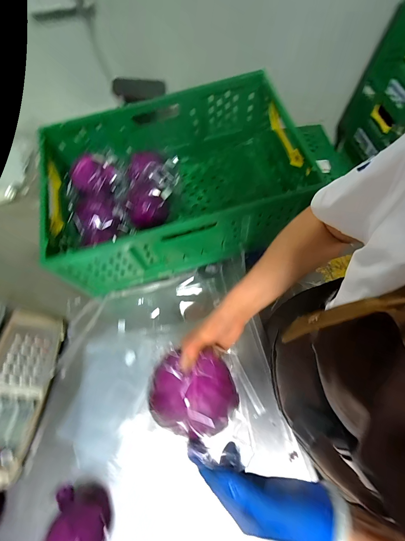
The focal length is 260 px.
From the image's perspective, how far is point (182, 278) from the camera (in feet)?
2.300

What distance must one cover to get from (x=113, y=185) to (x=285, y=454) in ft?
2.542

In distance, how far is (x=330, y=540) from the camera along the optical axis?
25.3 cm

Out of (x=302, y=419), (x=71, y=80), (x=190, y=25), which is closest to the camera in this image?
(x=302, y=419)

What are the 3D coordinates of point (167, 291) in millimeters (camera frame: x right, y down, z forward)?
(-96, 58, 694)

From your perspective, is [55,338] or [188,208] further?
[188,208]

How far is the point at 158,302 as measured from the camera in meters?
0.678

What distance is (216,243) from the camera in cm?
61.5

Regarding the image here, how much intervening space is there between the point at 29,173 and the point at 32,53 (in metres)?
0.319

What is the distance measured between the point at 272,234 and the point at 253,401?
0.403 meters

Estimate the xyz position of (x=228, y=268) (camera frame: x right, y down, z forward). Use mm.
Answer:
(72, -6, 710)

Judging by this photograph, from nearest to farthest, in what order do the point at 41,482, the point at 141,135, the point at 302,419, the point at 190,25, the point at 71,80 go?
1. the point at 302,419
2. the point at 41,482
3. the point at 141,135
4. the point at 71,80
5. the point at 190,25

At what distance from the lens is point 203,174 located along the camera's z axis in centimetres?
79.2

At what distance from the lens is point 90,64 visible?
0.765m

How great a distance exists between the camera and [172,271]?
677mm

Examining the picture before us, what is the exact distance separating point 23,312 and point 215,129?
2.370ft

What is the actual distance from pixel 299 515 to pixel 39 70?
111.6cm

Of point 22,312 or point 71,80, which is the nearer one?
point 22,312

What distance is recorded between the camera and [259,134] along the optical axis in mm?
800

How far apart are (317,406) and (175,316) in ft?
1.339

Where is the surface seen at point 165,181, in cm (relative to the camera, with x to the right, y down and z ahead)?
(-10.2, -24.6, 70.5)

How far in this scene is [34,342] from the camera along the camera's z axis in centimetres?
58.7
